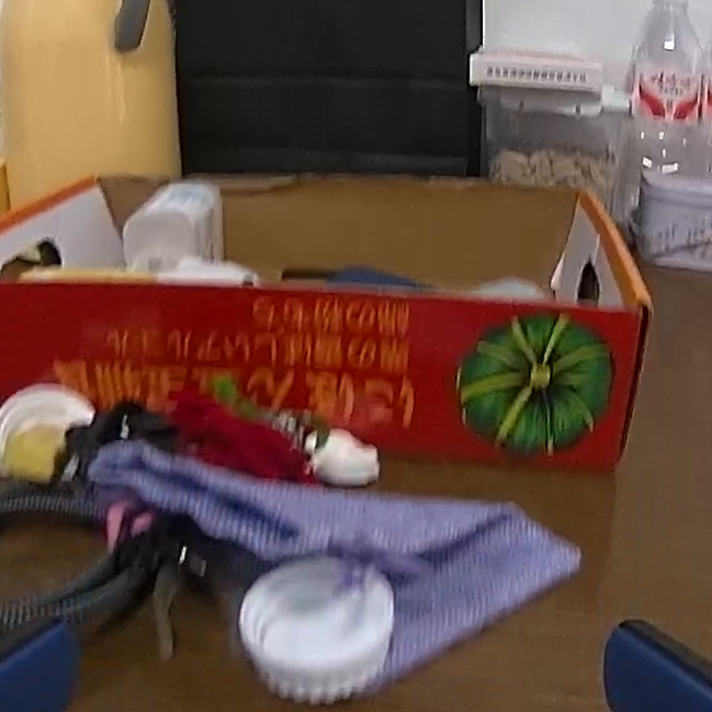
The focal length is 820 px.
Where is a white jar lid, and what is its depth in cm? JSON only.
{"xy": [314, 624], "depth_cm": 20.9}
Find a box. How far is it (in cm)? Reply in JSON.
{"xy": [436, 371], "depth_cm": 30.3}
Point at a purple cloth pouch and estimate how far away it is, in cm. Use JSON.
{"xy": [460, 564], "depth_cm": 25.3}
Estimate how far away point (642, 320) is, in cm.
28.2
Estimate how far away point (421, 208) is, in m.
0.50
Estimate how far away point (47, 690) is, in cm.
11.6
